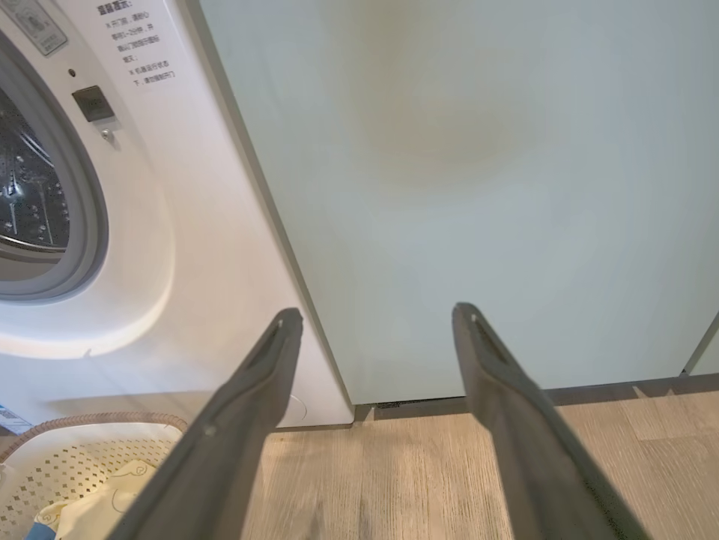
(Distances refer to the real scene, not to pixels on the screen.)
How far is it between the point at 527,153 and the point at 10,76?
37.2cm

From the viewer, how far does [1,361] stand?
47.0 centimetres

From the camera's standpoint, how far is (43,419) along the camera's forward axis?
1.887 ft

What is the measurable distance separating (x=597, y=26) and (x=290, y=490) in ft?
1.917

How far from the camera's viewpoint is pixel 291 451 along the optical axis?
0.544m

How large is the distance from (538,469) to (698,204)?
32.8 cm

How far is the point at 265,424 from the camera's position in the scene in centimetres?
7.9

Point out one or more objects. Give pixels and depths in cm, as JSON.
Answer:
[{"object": "pale green cabinet door", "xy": [499, 187], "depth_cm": 27.2}]

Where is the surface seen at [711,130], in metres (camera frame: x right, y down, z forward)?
(0.245, -0.098, 0.233)

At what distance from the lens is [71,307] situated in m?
0.420

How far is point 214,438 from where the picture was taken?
66 millimetres

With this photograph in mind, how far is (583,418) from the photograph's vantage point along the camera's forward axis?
1.607 ft

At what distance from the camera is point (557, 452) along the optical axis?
63mm

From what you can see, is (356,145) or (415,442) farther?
(415,442)

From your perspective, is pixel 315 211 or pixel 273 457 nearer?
pixel 315 211

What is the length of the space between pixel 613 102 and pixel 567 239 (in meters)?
0.111

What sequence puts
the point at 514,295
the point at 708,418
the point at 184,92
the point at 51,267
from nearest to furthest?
the point at 184,92, the point at 514,295, the point at 51,267, the point at 708,418

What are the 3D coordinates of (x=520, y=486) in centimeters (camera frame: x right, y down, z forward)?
(3.0, 4.0, 6.5)
